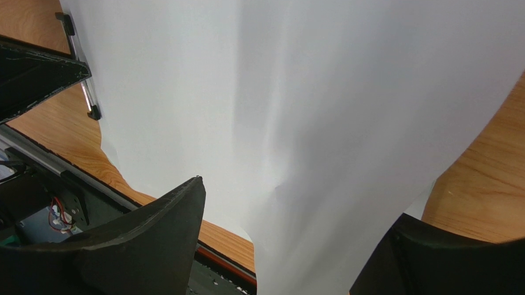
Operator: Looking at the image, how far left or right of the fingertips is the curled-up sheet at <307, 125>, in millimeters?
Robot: right by 26 mm
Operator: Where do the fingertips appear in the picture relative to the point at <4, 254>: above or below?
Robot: above
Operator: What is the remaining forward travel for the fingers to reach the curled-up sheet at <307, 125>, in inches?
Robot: about 1.8 in
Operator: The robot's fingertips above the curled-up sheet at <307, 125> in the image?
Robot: no
